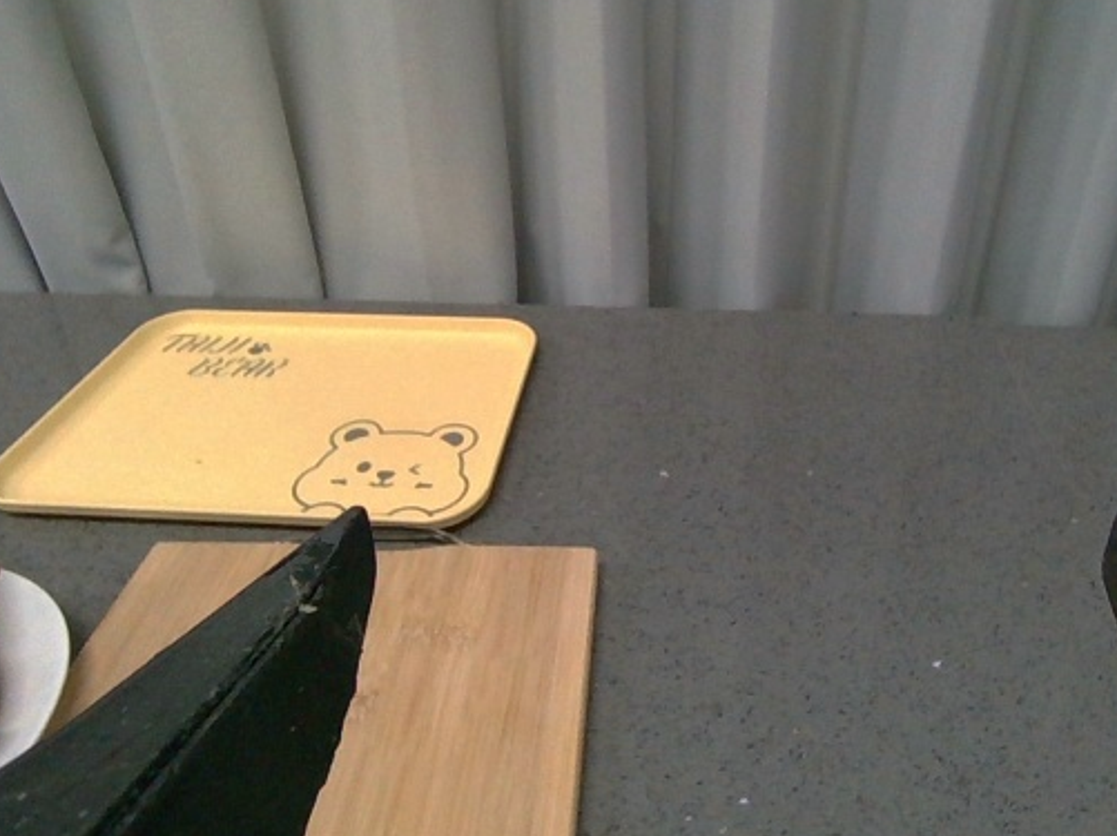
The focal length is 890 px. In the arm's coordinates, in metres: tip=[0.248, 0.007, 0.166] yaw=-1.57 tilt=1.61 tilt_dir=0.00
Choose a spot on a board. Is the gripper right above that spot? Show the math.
Board: pixel (449, 681)
Going straight down, the gripper lands: below the image
Offset right in the image ~ -0.105 m
Offset up in the image ~ 0.200 m
Image right, in the arm's axes = (cos(yaw), sin(yaw)) = (cos(-1.57), sin(-1.57)) = (0.001, -1.000)
Image up, in the arm's axes = (-sin(yaw), cos(yaw)) = (1.000, 0.001)
Move = offset right * image right + offset up * image up = -0.105 * (0.001, -1.000) + 0.200 * (1.000, 0.001) = (0.200, 0.105) m
Goal = tip + move = (0.248, 0.007) + (0.200, 0.105) = (0.448, 0.112) m
Length of the move = sqrt(0.200**2 + 0.105**2) = 0.226 m
Lined up (within 0.02 m)? 0.226 >= 0.02, so no
